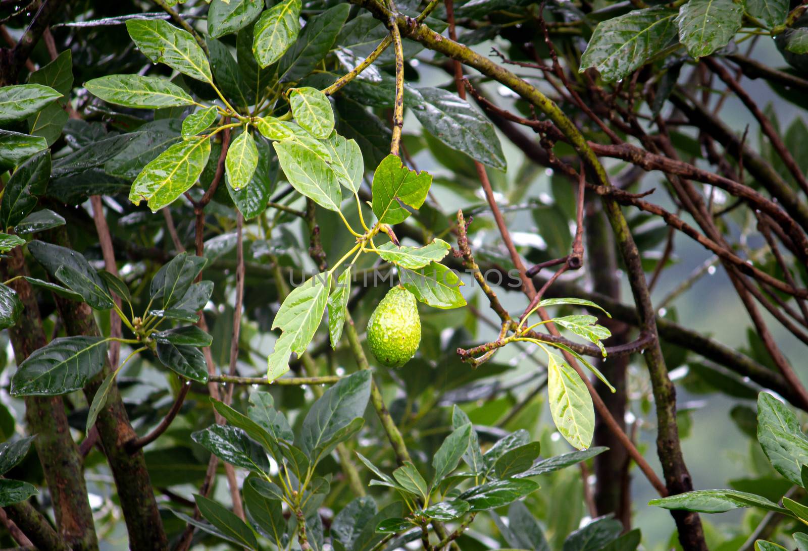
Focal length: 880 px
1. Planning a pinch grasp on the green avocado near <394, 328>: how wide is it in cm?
6.0 cm.
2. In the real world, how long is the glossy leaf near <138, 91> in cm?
13.6 cm.
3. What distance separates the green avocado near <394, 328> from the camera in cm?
100.1 cm.
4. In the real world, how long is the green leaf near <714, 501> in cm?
15.4 cm.
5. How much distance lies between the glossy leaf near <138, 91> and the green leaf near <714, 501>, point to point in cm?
85.2 cm.
